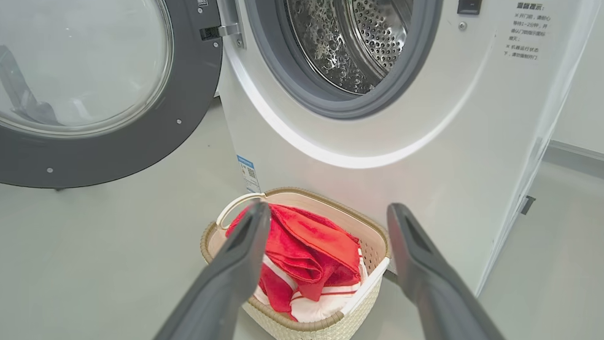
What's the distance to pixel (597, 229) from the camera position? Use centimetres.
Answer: 62.1 centimetres
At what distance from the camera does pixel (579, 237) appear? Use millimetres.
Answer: 610 millimetres
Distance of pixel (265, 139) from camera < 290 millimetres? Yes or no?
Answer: no
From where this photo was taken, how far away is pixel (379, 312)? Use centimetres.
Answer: 51.4 centimetres
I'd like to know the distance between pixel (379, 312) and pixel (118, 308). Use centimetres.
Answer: 50.9 centimetres
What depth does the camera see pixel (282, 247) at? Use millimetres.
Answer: 431 millimetres
